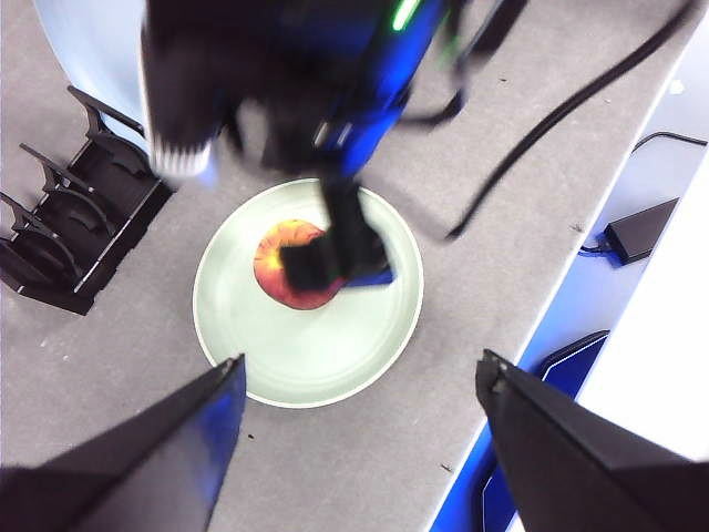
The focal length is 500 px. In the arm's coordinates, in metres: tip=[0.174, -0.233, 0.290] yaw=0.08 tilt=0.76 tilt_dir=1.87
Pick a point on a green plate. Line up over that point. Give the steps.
Green plate: at (316, 357)
Where the gripper would land: (440, 435)
Gap right in the picture ≈ -0.098 m
Gap up in the picture ≈ 0.062 m
Picture right, in the arm's axes = (cos(yaw), sin(yaw)) = (cos(0.08), sin(0.08)) = (0.997, 0.080)
Picture up, in the arm's axes = (-sin(yaw), cos(yaw)) = (-0.080, 0.997)
Move = gap right × picture right + gap up × picture up = -0.098 × (0.997, 0.080) + 0.062 × (-0.080, 0.997) = (-0.103, 0.054) m
Goal = tip + move = (0.174, -0.233) + (-0.103, 0.054) = (0.071, -0.179) m
Distance to move = √((-0.103)² + 0.054²) = 0.116 m
Lined up already (within 0.02 m)? 0.116 ≥ 0.02, so no
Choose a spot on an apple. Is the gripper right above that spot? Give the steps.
Apple: at (291, 232)
Where the gripper would land: (440, 435)
Gap right in the picture ≈ -0.097 m
Gap up in the picture ≈ 0.142 m
Picture right, in the arm's axes = (cos(yaw), sin(yaw)) = (cos(0.08), sin(0.08)) = (0.997, 0.080)
Picture up, in the arm's axes = (-sin(yaw), cos(yaw)) = (-0.080, 0.997)
Move = gap right × picture right + gap up × picture up = -0.097 × (0.997, 0.080) + 0.142 × (-0.080, 0.997) = (-0.108, 0.134) m
Goal = tip + move = (0.174, -0.233) + (-0.108, 0.134) = (0.066, -0.099) m
Distance to move = √((-0.108)² + 0.134²) = 0.172 m
Lined up (within 0.02 m)? 0.172 ≥ 0.02, so no
